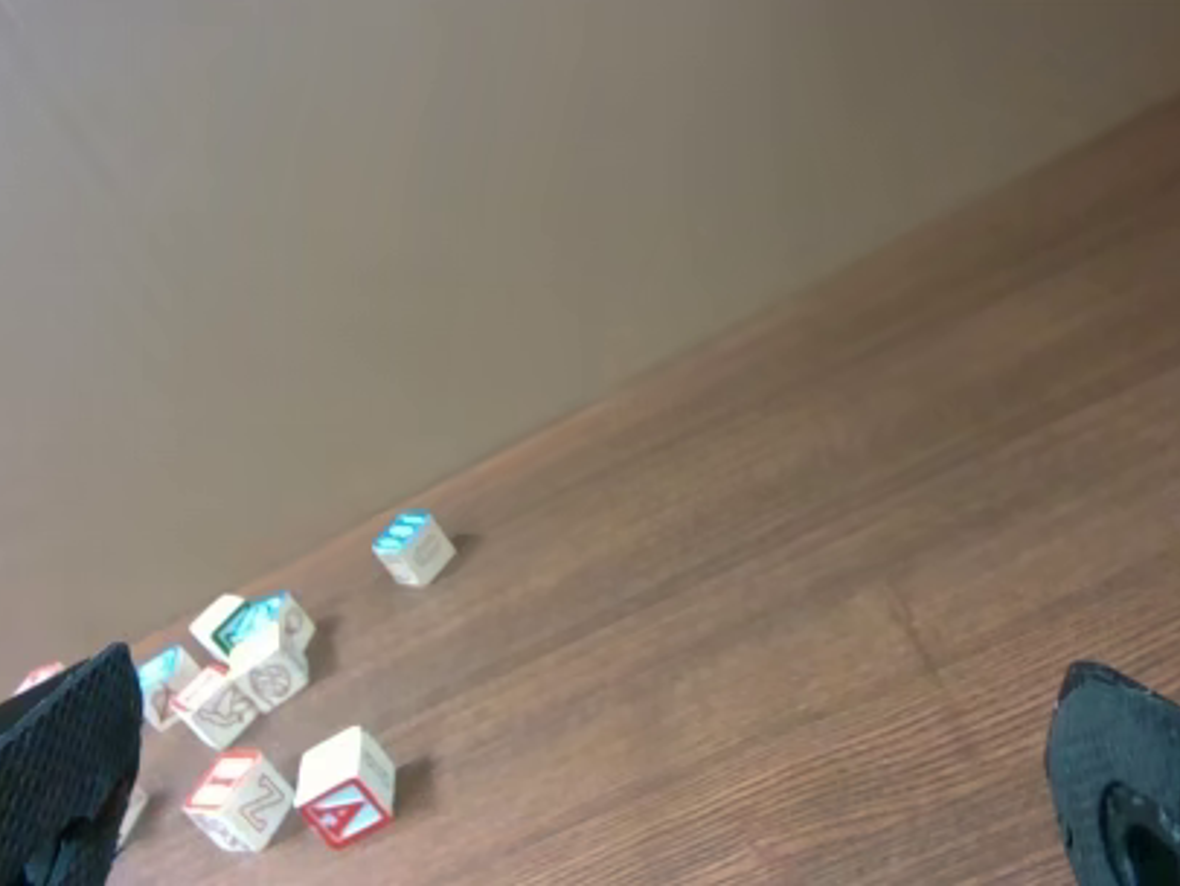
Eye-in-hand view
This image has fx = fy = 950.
i wonder if the red-faced cube near (350,774) is wider than 2 cm
Yep
Report the depth value at the blue-faced cube near (414,550). [centimetres]
Looks like 54 cm.
Estimate the camera's range to the red-faced cube near (350,774). [centimetres]
The red-faced cube near (350,774) sits about 38 cm away.
Estimate, in the real 3D scene, the distance from the blue-faced cube near (414,550) to the red-faced cube near (350,774). [centimetres]
Roughly 17 cm.
